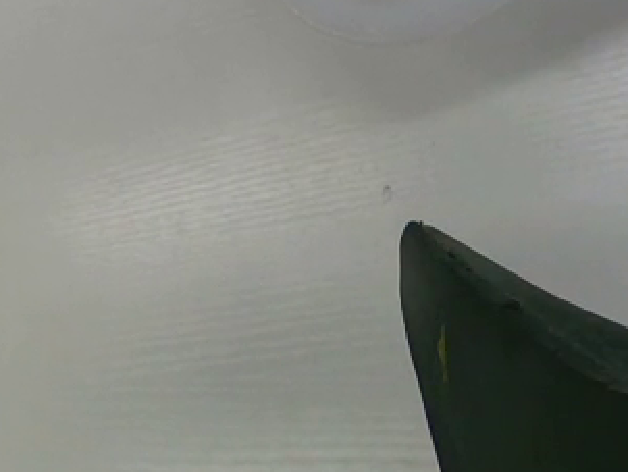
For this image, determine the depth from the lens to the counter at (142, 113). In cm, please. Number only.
35.1
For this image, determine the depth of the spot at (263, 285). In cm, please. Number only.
33.9
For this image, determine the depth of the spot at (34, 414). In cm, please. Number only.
37.8
